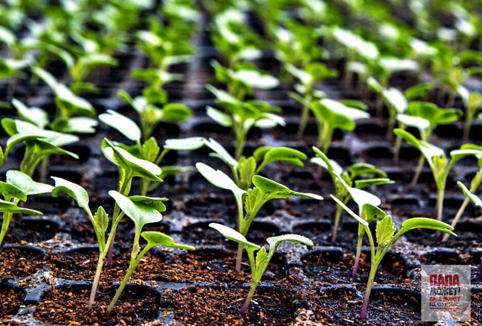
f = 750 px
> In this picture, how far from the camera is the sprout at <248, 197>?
Roughly 25.5 centimetres
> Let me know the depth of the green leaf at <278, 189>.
Roughly 24.2 centimetres
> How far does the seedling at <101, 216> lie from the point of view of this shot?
Roughly 23.7 centimetres
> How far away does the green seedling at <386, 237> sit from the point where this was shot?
Roughly 24.0 centimetres
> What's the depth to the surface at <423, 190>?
Roughly 34.3 centimetres
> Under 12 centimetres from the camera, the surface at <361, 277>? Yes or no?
No
